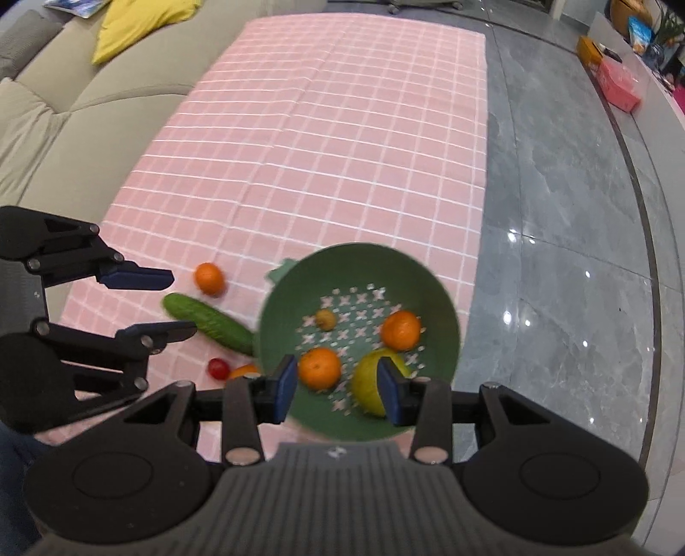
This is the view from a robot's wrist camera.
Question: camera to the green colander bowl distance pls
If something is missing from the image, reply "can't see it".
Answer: Roughly 345 millimeters

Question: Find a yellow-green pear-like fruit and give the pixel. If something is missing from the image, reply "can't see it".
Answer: (367,380)

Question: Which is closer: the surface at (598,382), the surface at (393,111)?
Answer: The surface at (393,111)

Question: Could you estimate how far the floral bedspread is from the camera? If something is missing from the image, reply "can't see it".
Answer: can't see it

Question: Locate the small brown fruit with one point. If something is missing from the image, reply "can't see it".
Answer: (326,319)

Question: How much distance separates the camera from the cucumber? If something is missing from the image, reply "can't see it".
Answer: Roughly 356 millimeters

